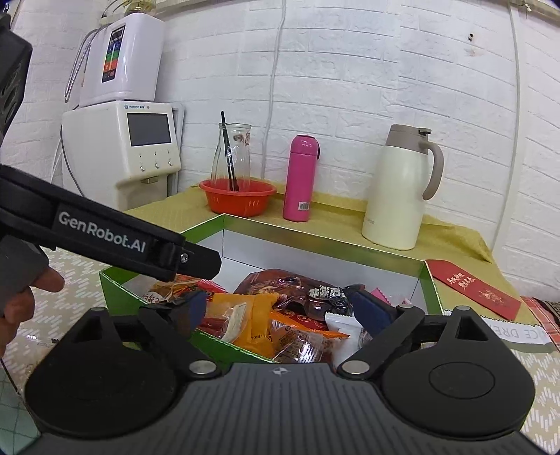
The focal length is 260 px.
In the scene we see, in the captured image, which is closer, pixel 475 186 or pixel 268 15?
pixel 475 186

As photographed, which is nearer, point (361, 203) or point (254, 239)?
point (254, 239)

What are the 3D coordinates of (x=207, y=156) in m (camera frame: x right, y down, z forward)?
(-0.222, -0.218, 0.754)

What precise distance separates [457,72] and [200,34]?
0.765m

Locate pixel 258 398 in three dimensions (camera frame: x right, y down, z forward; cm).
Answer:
(-0.4, 3.5, 4.5)

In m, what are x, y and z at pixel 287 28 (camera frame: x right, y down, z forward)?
(0.021, -0.548, 0.565)

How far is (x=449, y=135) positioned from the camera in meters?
0.513

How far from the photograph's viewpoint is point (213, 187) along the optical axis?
0.603 metres

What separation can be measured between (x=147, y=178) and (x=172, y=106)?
254mm

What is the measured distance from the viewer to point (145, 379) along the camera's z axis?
0.047 meters

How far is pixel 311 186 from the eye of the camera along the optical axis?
0.598m

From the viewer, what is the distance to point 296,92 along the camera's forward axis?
0.616m

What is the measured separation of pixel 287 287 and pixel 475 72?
68.5 cm

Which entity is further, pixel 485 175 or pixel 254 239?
pixel 485 175

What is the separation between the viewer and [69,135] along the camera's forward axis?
0.638 metres

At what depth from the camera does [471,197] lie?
528 millimetres

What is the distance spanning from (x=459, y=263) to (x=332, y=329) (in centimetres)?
41.5

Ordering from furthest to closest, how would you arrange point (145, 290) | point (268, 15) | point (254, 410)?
point (268, 15) → point (145, 290) → point (254, 410)

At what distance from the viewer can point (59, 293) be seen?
0.746 ft

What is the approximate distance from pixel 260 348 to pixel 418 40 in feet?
2.388

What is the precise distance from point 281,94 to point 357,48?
0.241 meters

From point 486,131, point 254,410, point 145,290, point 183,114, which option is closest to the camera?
point 254,410

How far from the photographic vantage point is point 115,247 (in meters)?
0.078
